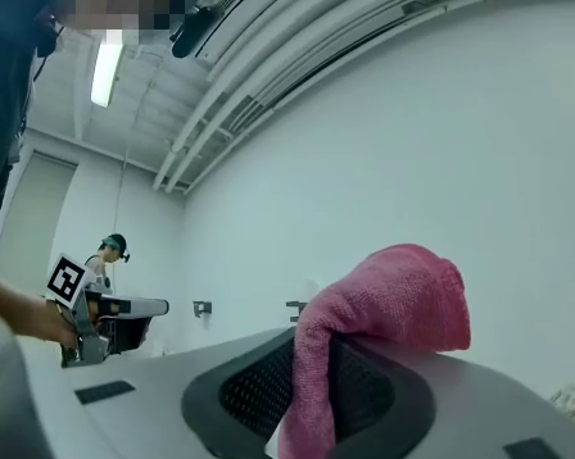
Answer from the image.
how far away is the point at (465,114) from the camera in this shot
~0.51 metres.
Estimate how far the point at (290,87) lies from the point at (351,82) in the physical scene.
~0.48 metres.
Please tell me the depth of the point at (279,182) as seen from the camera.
~1.16 metres.
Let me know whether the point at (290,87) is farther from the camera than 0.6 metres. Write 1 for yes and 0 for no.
1
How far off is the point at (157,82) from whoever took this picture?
~1.40 metres.
